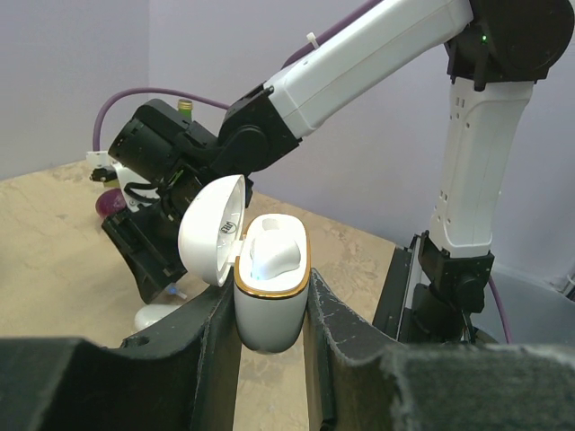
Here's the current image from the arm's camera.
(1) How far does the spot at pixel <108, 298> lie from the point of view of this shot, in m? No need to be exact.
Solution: 0.44 meters
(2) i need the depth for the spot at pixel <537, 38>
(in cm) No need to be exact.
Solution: 28 centimeters
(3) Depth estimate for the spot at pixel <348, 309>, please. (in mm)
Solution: 97 millimeters
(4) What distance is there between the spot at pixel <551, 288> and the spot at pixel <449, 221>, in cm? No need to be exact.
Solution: 44 centimeters
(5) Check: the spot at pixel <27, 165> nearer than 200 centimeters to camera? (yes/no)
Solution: Yes
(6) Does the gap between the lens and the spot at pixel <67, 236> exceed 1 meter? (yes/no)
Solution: No
